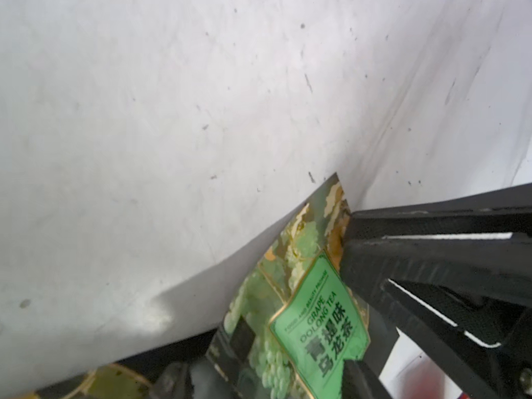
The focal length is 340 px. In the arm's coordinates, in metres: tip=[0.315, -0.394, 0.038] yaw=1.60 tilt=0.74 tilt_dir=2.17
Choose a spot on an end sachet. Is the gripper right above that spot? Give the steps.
End sachet: at (303, 340)
Where the gripper would land: (231, 354)
Error right in the picture ≈ 0.023 m
Error up in the picture ≈ -0.001 m
Picture right, in the arm's axes = (cos(yaw), sin(yaw)) = (cos(1.60), sin(1.60)) = (-0.029, 1.000)
Picture up, in the arm's axes = (-sin(yaw), cos(yaw)) = (-1.000, -0.029)
Move = error right · picture right + error up · picture up = 0.023 · (-0.029, 1.000) + (-0.001) · (-1.000, -0.029) = (0.000, 0.023) m
Goal = tip + move = (0.315, -0.394) + (0.000, 0.023) = (0.315, -0.371) m
Distance to move = √(0.000² + 0.023²) = 0.023 m
Lined up (within 0.02 m)? 0.023 ≥ 0.02, so no
